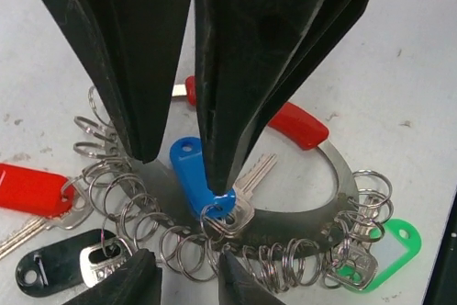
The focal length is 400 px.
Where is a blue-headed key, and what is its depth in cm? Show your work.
Position in the image: (186, 148)
Endpoints: (174, 143), (223, 217)
Size in the image = √((223 - 174)² + (217 - 143)²) = 89 px
Physical size ≈ 4.5 cm
Depth = focal length × physical size / size in the image = 400 × 4.5 / 89 = 20.2 cm
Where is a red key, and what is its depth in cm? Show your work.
Position in the image: (11, 186)
Endpoints: (19, 210), (28, 168)
Size in the image = √((28 - 19)² + (210 - 168)²) = 43 px
Physical size ≈ 2.1 cm
Depth = focal length × physical size / size in the image = 400 × 2.1 / 43 = 19.5 cm
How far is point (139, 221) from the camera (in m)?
0.193
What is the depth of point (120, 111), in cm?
12.4
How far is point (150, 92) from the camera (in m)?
0.130
